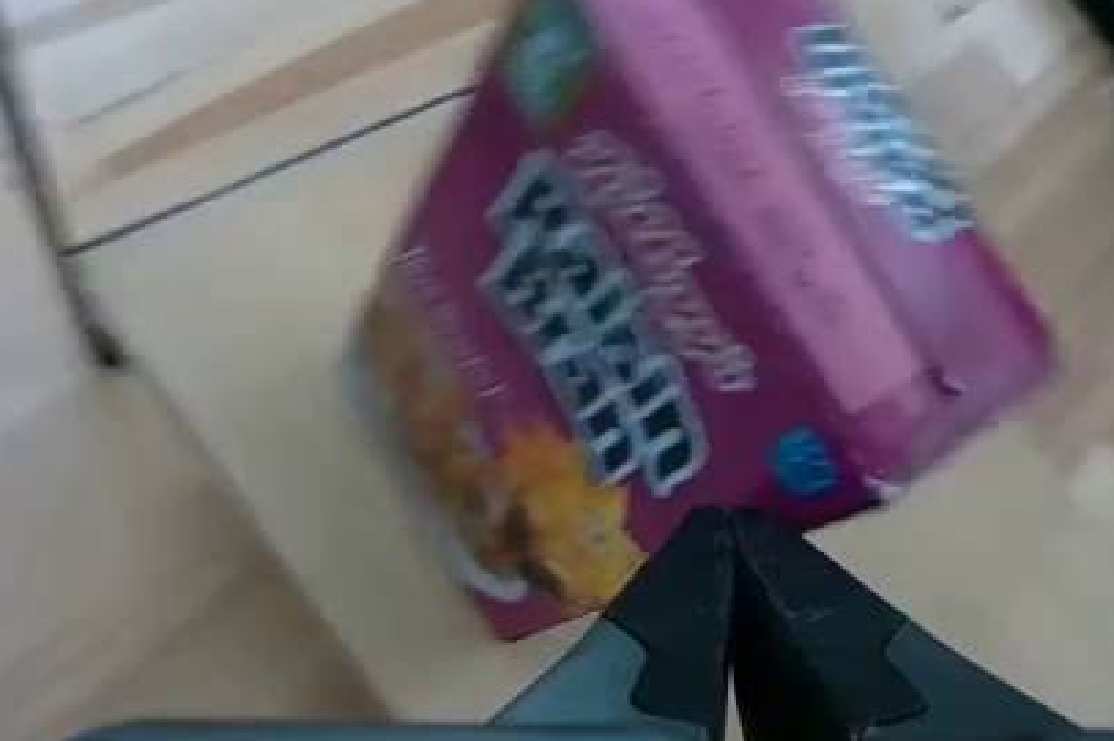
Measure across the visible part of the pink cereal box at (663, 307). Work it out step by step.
True span ≈ 7.1 cm
Opposite edges: (501, 42), (793, 518)
Span in pixels = √((793 - 501)² + (518 - 42)²) = 558 px
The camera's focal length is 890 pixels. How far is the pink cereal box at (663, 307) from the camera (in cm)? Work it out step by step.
Distance = focal length × true span / span in pixels = 890 × 7.1 / 558 = 11.3 cm
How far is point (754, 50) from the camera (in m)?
0.106
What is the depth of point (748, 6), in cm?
10.9
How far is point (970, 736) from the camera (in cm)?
5.6
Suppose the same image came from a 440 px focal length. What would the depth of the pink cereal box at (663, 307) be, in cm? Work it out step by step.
Distance = focal length × true span / span in pixels = 440 × 7.1 / 558 = 5.6 cm
